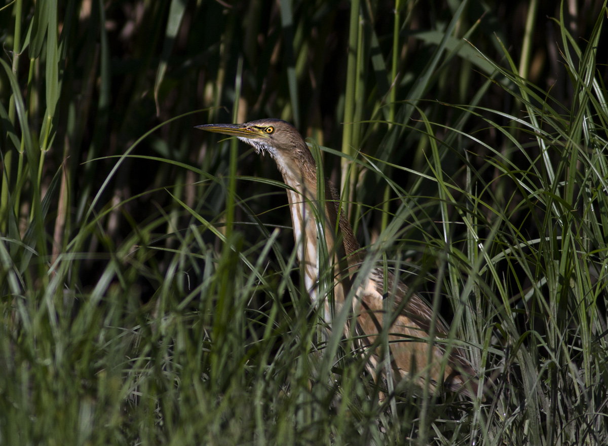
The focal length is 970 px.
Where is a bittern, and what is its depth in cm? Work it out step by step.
Position in the image: (349, 264)
Edges: (247, 123), (471, 396)
Size in pixels = sqrt((471 - 247)^2 + (396 - 123)^2) = 353 px
True size: about 24.0 cm
Depth = focal length * true size / size in pixels = 970 * 24.0 / 353 = 65.9 cm
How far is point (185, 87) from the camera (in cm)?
77.1
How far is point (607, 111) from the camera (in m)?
0.535
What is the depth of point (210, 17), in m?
0.724
